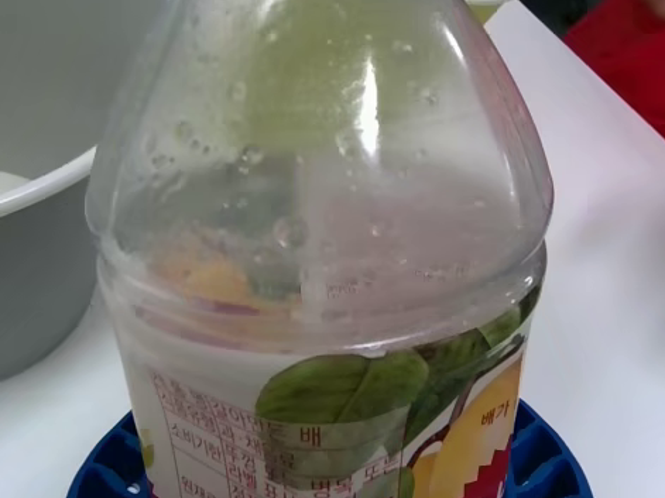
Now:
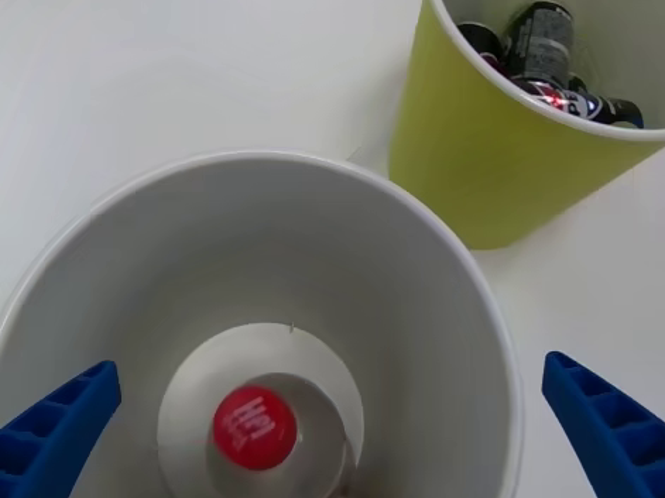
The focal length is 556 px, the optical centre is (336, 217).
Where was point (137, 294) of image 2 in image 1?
out of view
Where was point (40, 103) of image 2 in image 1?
out of view
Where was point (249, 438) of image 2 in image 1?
out of view
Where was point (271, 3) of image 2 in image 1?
out of view
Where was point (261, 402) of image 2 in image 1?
out of view
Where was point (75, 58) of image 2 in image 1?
out of view
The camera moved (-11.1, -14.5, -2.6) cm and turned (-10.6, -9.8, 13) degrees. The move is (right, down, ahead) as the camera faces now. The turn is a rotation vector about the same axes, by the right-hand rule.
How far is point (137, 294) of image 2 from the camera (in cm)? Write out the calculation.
In image 1: out of view, so can't triangulate
Estimated depth ≈ 30.6 cm
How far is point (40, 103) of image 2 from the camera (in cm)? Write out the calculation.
In image 1: out of view, so can't triangulate
Estimated depth ≈ 50.1 cm
